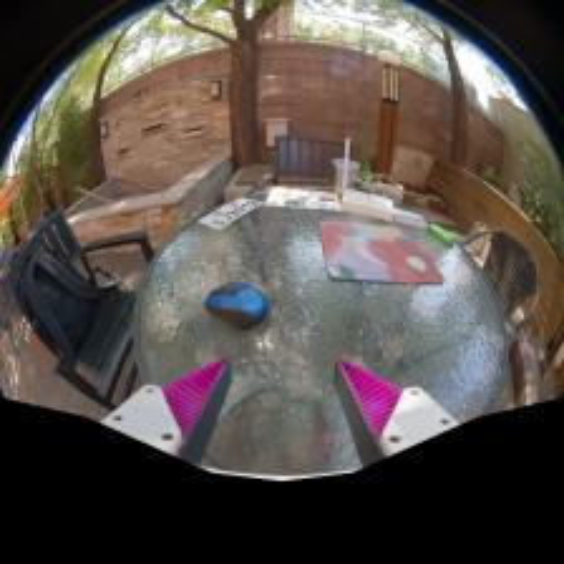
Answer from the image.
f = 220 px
Q1. How far into the scene is the round grey stone table near 303,341, counting from the camera?
A) 0.426m
B) 0.274m
A1. B

Q2. Would you say the spot at 290,104 or the blue computer mouse near 237,305 is farther from the camera?
A) the spot at 290,104
B) the blue computer mouse near 237,305
A2. A

Q3. If you measured from the camera, would the spot at 389,237 or the spot at 285,449 be closer?
A) the spot at 285,449
B) the spot at 389,237
A3. A

